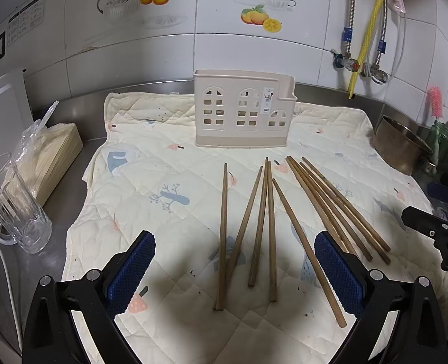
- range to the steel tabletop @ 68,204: 262 mm.
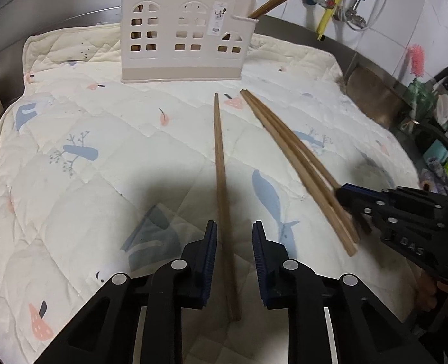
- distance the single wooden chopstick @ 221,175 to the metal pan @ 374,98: 387 mm.
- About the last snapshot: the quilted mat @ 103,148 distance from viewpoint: 159 mm.
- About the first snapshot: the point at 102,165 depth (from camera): 307 mm.
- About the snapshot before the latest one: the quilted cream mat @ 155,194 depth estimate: 280 mm.
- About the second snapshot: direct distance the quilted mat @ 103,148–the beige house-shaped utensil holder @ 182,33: 175 mm.
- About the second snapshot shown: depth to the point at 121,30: 175 mm.
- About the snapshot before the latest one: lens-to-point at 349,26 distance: 308 mm.
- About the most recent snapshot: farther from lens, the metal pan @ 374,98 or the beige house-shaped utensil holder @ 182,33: The metal pan.
